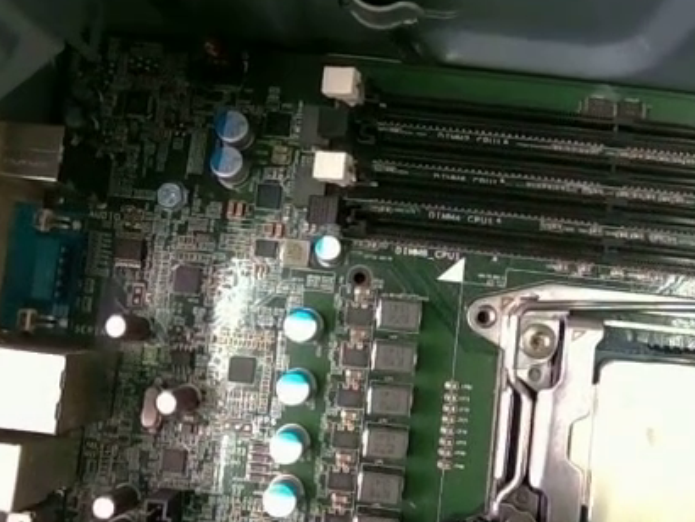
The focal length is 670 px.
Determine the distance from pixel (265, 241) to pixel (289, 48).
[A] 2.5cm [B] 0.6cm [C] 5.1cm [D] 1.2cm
[C]

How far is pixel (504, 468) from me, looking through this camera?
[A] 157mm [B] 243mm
[A]

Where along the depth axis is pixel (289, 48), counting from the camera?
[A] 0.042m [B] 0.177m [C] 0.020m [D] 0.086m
[B]

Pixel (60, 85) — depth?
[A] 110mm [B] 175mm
[B]

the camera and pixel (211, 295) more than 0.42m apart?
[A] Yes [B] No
[B]

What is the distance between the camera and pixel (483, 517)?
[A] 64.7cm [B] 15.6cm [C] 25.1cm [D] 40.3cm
[B]

